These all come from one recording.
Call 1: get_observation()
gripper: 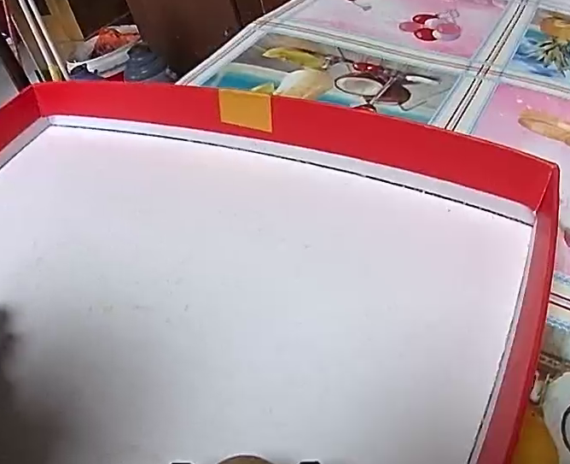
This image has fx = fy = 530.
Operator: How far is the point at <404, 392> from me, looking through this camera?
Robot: I'd say 136mm.
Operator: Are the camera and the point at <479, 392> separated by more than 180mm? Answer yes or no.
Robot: no
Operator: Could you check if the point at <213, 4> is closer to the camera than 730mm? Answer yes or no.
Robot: no
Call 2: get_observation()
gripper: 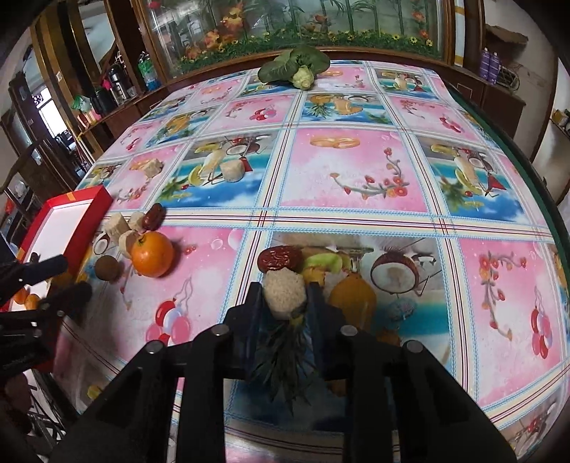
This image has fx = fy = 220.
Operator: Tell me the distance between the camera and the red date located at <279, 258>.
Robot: Close to 130mm.
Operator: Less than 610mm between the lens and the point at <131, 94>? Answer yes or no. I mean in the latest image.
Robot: no
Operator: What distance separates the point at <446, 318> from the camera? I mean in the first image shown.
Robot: About 152mm.
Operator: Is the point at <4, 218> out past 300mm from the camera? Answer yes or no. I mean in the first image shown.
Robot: no
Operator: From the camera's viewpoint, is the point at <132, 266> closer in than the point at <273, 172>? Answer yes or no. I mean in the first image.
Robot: yes
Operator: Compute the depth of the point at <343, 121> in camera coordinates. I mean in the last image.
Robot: Approximately 243mm.
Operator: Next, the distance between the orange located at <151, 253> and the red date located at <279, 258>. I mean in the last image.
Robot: ~91mm
